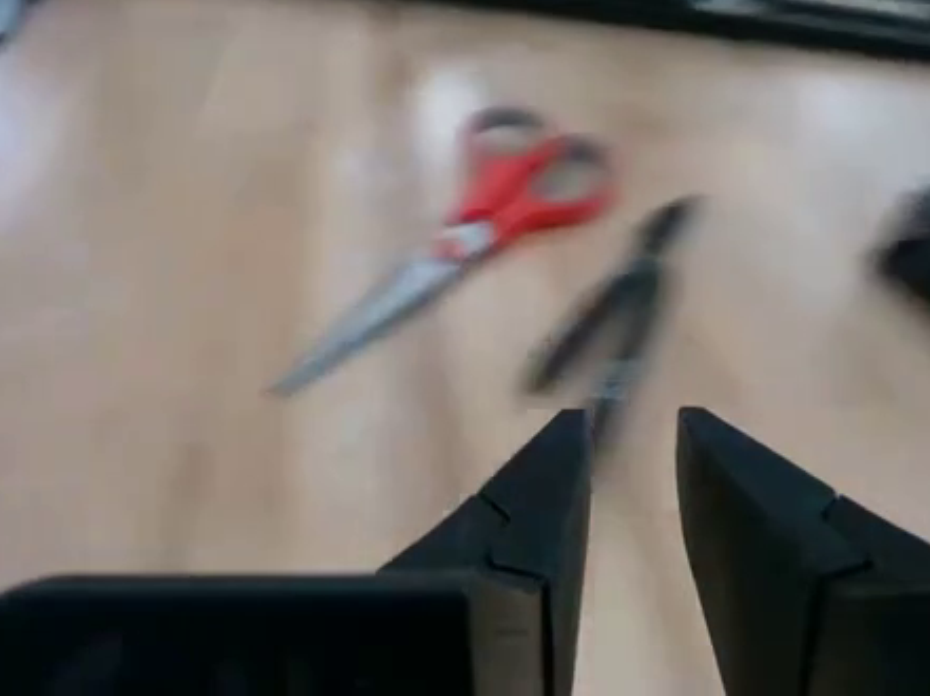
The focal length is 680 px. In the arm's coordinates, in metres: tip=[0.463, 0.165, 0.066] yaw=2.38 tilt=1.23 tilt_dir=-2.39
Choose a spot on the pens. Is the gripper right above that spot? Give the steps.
Pens: at (631, 313)
Where the gripper would land: (560, 641)
Error right in the image: about 0.025 m
Error up in the image: about 0.118 m
Image right, in the arm's axes = (cos(yaw), sin(yaw)) = (cos(2.38), sin(2.38)) = (-0.724, 0.690)
Image up, in the arm's axes = (-sin(yaw), cos(yaw)) = (-0.690, -0.724)
Move = error right * image right + error up * image up = 0.025 * (-0.724, 0.690) + 0.118 * (-0.690, -0.724) = (-0.100, -0.068) m
New position = tip + move = (0.463, 0.165) + (-0.100, -0.068) = (0.363, 0.097) m
Length of the move = sqrt((-0.100)^2 + (-0.068)^2) = 0.121 m
Lined up (within 0.02 m)? 0.121 >= 0.02, so no
